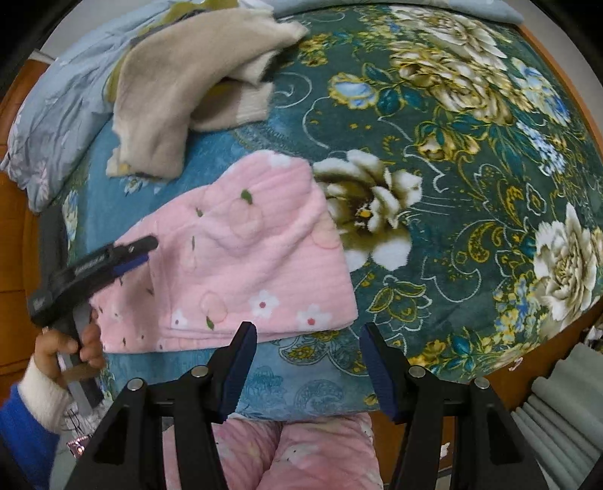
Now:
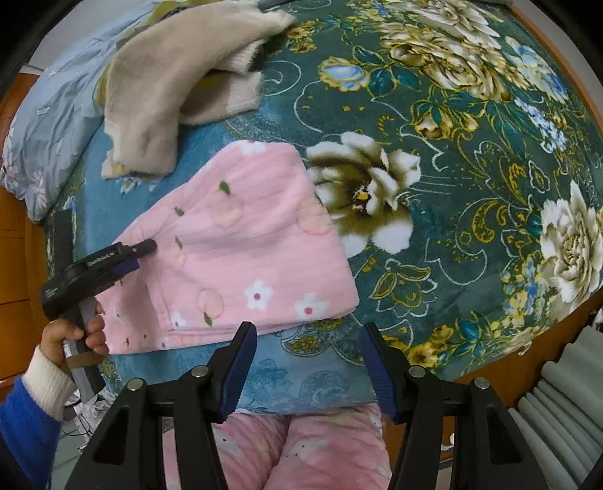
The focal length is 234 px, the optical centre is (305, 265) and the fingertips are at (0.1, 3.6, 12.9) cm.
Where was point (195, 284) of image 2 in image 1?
[200, 286]
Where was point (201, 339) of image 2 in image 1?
[199, 343]
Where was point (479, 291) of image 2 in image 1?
[472, 309]
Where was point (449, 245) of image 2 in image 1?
[445, 264]
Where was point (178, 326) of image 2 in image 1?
[179, 325]
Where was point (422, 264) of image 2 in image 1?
[418, 281]
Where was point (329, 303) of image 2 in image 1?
[332, 315]
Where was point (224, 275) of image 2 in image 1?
[230, 281]
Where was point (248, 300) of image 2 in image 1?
[253, 308]
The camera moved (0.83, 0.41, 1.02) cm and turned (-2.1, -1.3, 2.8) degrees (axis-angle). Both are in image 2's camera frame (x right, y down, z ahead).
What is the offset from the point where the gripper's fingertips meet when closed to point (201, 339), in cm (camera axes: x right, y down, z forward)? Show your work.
In image 1: (199, 343)
Lens distortion: too large to triangulate
Depth ≈ 30.4 cm
Right of the camera ≈ -15.2 cm
Down from the camera ≈ 10.7 cm
From the fingertips = (right, down, depth) - fingertips = (-15.2, 10.7, 30.4) - (0.1, 3.6, 12.9) = (-15.3, 7.1, 17.5) cm
Between the fingers? no
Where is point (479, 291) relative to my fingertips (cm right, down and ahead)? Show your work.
In image 1: (472, 309)
Lens distortion: too large to triangulate
Depth ≈ 23.6 cm
Right of the camera ≈ 22.1 cm
Down from the camera ≈ 3.4 cm
From the fingertips = (right, down, depth) - fingertips = (22.1, 3.4, 23.6) - (0.1, 3.6, 12.9) = (22.0, -0.2, 10.7) cm
Between the fingers? no
